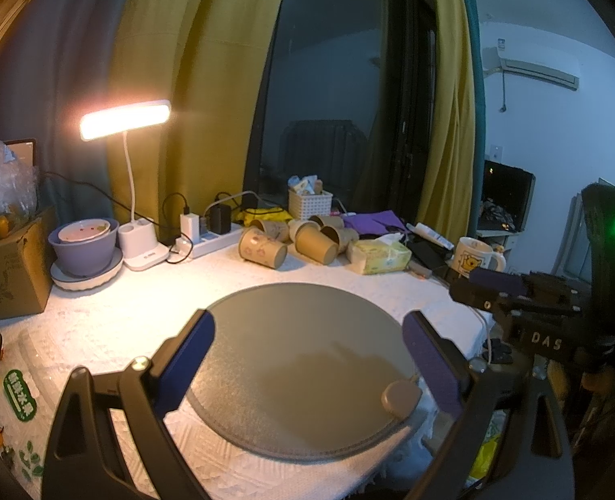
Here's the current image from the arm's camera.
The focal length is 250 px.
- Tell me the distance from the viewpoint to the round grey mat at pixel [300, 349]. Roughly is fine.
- 0.30 m
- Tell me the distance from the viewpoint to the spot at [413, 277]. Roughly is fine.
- 0.52 m
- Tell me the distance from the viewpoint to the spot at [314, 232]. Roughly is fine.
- 0.55 m
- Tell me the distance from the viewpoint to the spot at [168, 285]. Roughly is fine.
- 0.39 m
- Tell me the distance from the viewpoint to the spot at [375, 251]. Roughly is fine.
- 0.51 m
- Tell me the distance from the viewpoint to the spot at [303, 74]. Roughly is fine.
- 0.68 m
